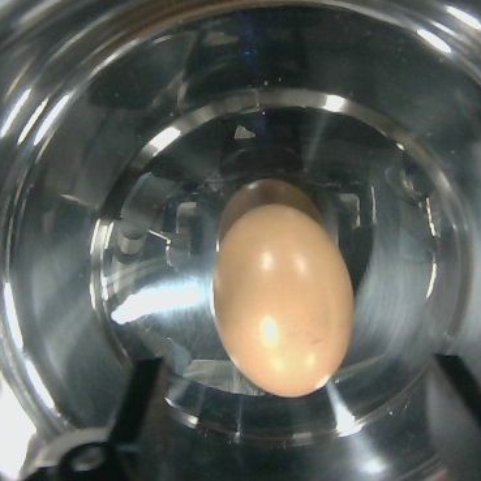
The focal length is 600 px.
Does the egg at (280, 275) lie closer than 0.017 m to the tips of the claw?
no
